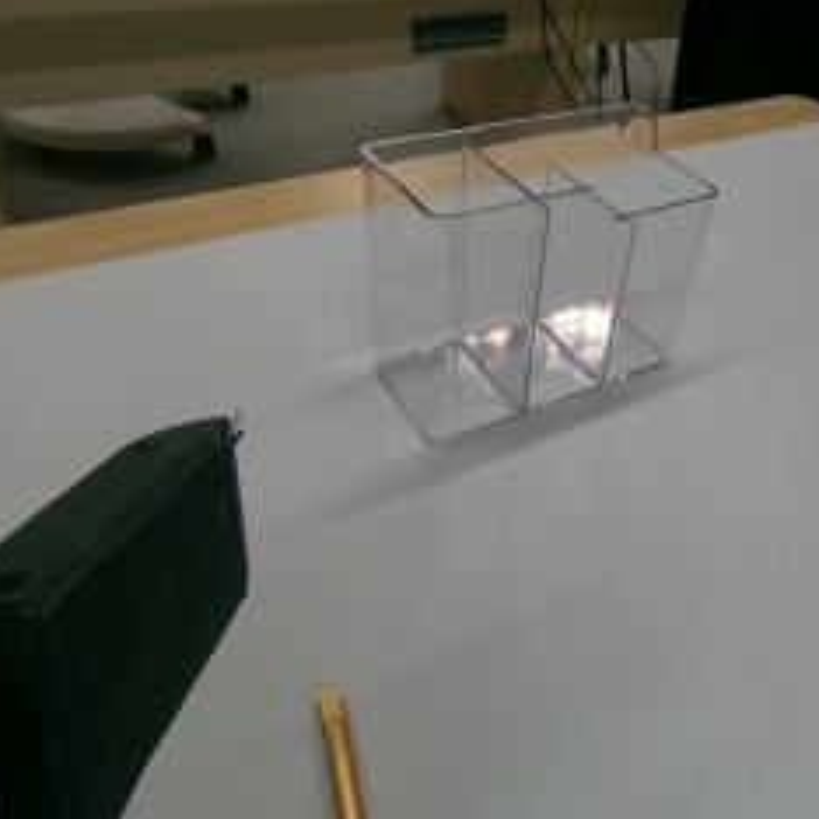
[request] Would pulling the organizer at (537, 218) to the right bring it closer to the centre of the photo?
[reply] No.
[request] If the organizer at (537, 218) were shoved to the left across the picture, would it head toward the middle or the edge?
[reply] The middle.
